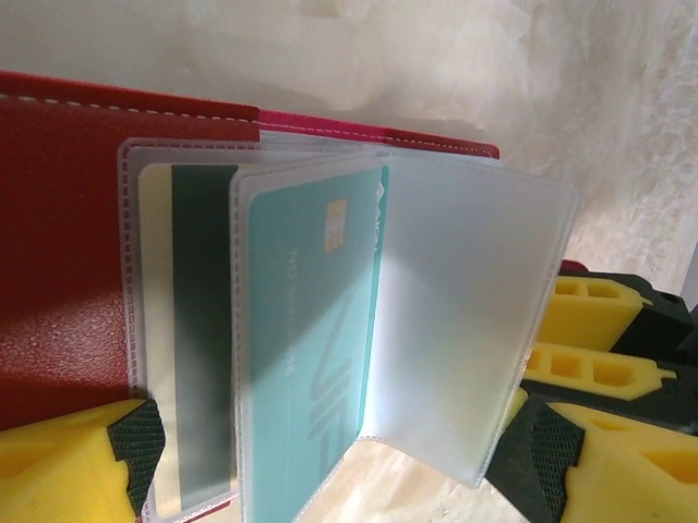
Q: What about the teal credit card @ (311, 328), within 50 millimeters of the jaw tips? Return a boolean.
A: true
